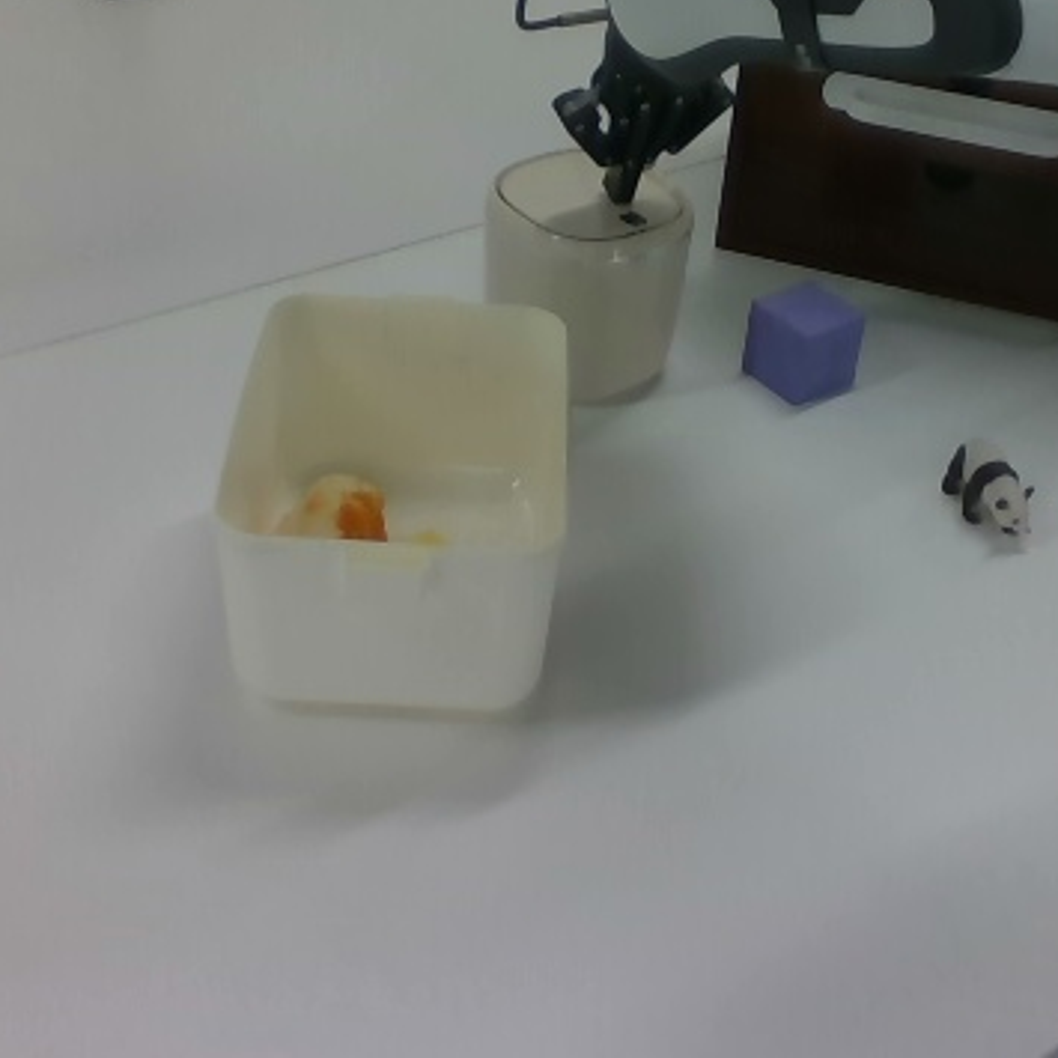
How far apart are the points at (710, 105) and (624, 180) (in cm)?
7.8
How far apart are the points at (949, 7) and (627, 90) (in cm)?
37.4
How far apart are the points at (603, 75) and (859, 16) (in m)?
0.335
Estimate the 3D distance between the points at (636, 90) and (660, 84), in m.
0.034
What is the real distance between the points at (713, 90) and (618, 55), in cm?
9.7
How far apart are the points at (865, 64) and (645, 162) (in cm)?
37.7
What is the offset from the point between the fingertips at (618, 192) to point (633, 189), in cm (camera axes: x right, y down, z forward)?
1.0, -0.1, -1.4
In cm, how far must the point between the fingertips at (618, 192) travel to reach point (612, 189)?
1.7
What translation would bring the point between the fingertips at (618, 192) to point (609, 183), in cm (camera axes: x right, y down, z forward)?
-0.6, -0.4, -2.3
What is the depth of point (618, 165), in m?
1.214
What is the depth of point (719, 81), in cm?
119.5
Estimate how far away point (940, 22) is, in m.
0.811
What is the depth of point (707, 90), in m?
1.196
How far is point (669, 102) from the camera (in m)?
1.171
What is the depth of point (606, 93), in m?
1.146
